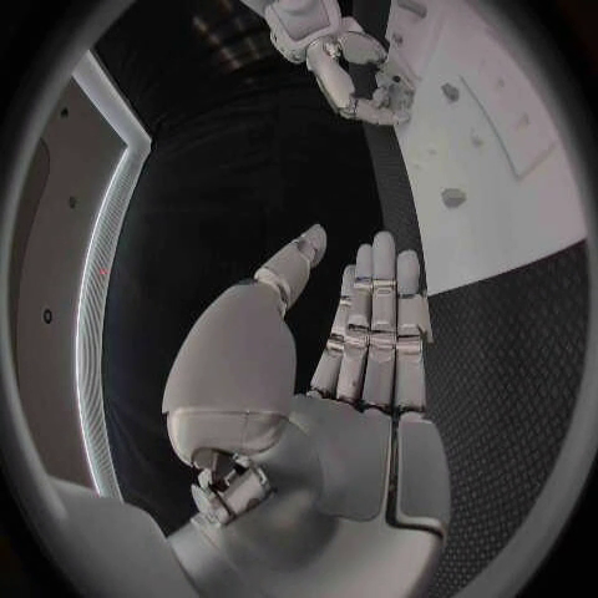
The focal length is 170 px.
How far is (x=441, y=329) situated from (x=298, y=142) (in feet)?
3.15

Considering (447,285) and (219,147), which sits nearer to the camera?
(447,285)

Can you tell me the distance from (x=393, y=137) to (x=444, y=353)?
1.112ft

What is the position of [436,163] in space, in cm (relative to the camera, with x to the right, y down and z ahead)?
(18.1, -14.4, 15.3)

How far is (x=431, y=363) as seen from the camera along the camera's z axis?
203 millimetres

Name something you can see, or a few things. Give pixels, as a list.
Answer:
- pale wall panel (62, 238)
- bright light strip (102, 287)

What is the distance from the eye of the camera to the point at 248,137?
89.7 centimetres

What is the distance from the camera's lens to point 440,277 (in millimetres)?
184

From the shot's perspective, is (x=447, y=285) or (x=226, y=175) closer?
(x=447, y=285)

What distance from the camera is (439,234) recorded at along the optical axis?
0.18 meters

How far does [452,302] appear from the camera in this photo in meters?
0.16

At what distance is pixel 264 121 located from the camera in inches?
35.32

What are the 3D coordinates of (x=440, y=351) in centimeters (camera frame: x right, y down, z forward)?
(19.7, 6.1, 18.6)

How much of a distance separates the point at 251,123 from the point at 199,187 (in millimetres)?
514

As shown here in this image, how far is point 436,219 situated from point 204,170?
124.7cm

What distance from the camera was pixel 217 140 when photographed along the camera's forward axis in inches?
36.43

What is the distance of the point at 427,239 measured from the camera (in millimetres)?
204
